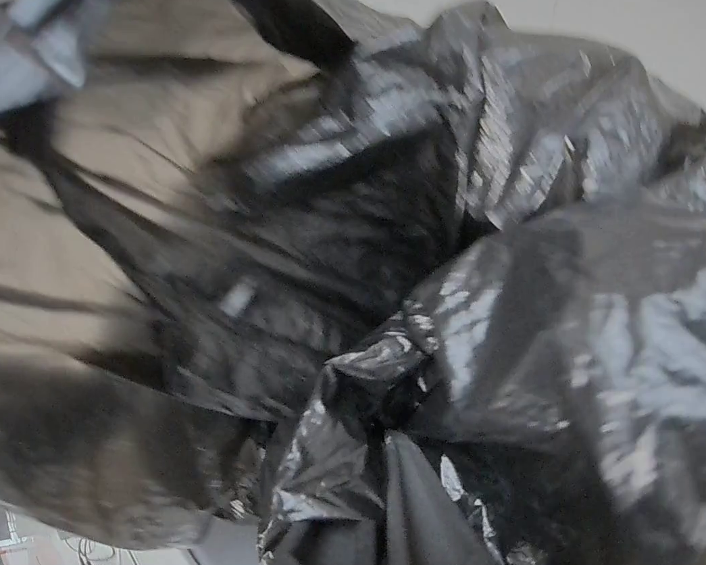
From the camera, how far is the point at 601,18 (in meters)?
0.262

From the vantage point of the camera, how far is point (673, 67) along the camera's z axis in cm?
22.3

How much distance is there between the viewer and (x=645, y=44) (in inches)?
9.37

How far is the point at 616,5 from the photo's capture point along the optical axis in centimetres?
25.2

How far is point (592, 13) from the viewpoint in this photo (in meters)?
0.267
